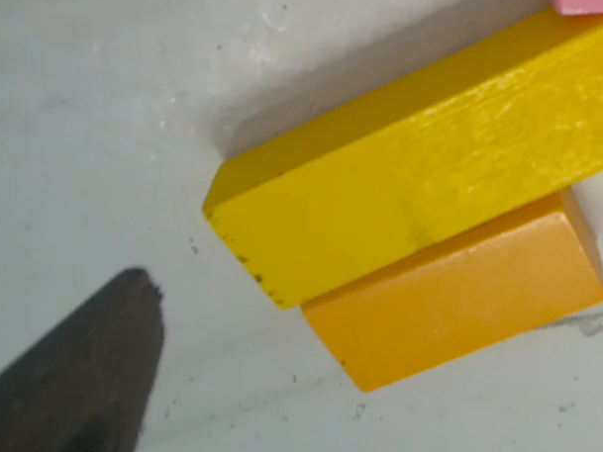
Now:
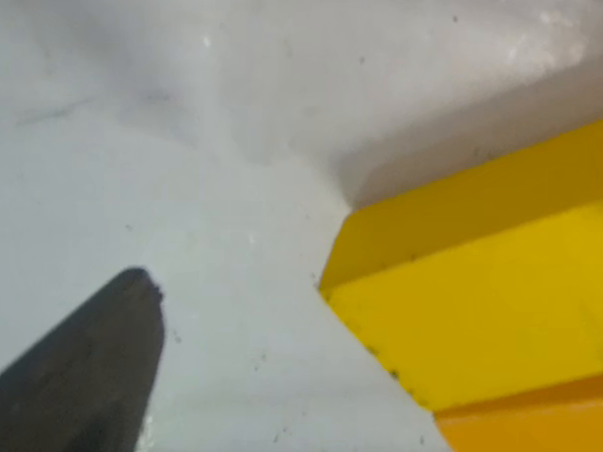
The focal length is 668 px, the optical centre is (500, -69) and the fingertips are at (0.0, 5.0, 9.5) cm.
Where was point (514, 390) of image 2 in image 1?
[353, 277]
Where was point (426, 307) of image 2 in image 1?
[280, 216]
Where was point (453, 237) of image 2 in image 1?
[295, 157]
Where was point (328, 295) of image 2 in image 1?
[209, 214]
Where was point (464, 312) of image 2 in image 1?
[309, 214]
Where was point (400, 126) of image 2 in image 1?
[252, 94]
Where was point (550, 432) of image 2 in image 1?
[382, 308]
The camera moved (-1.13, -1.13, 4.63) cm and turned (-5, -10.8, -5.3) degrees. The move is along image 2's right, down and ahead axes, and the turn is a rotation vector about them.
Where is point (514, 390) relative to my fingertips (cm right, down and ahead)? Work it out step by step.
Same point in image 1: (353, 277)
Lens distortion: small
With the camera's turn undone = (353, 277) rotated by (5, 10.8, 5.3) degrees = (458, 190)
Shift in y = 190 - 390 = -200 px
Pixels from centre = 190 - (-69) = 259 px
Depth = (focal length * move down - pixels from centre * move ahead) / shift = (668 * (-1.13) - 259 * 4.63) / (-200) = (-754.84 - 1199.17) / (-200) = -1954.01 / (-200) = 9.8 cm
Right of the camera ~ 0.2 cm
Down from the camera ~ 6.3 cm
Offset = (right, down, depth) - fingertips = (0.2, 6.3, 9.8) - (0.0, 5.0, 9.5) = (0.2, 1.3, 0.3) cm
Between the fingers? maybe
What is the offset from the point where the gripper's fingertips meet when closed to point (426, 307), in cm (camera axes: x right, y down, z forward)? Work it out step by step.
Same point in image 1: (280, 216)
Lens distortion: small
With the camera's turn undone = (280, 216) rotated by (5, 10.8, 5.3) degrees = (397, 124)
Shift in y = 124 - 307 = -183 px
Pixels from centre = 124 - (-69) = 193 px
Depth = (focal length * move down - pixels from centre * move ahead) / shift = (668 * (-1.13) - 193 * 4.63) / (-183) = (-754.84 - 893.59) / (-183) = -1648.43 / (-183) = 9.0 cm
Right of the camera ~ -1.0 cm
Down from the camera ~ 4.8 cm
Offset = (right, down, depth) - fingertips = (-1.0, 4.8, 9.0) - (0.0, 5.0, 9.5) = (-1.0, -0.2, -0.5) cm
Between the fingers? yes
